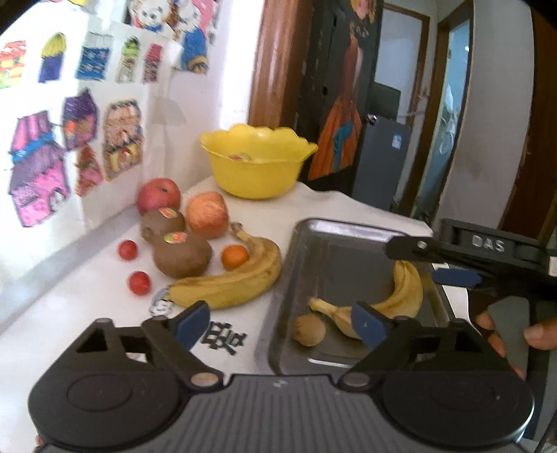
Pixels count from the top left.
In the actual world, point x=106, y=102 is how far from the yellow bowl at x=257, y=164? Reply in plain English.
Roughly 25 centimeters in a straight line.
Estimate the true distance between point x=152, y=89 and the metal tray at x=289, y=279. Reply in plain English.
Best guess: 34 centimeters.
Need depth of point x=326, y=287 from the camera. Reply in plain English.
About 29 centimeters from the camera.
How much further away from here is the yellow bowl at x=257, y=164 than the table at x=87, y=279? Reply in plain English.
17 centimeters.
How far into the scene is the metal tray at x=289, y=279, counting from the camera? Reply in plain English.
It's roughly 28 centimeters from the lens.
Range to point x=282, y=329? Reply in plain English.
22 centimeters from the camera.
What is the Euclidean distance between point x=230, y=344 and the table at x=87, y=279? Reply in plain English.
Approximately 19 centimeters.
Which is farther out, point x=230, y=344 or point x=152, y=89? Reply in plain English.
Point x=152, y=89 is deeper.
